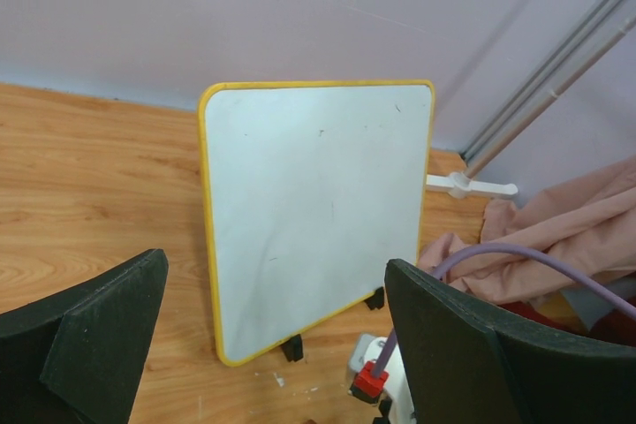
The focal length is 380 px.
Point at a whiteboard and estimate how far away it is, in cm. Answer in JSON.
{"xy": [314, 146], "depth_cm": 39.0}
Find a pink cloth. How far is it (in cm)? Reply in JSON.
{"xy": [579, 223], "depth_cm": 43.0}
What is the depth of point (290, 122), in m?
0.362
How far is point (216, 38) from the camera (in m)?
0.623
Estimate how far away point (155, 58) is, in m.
0.622
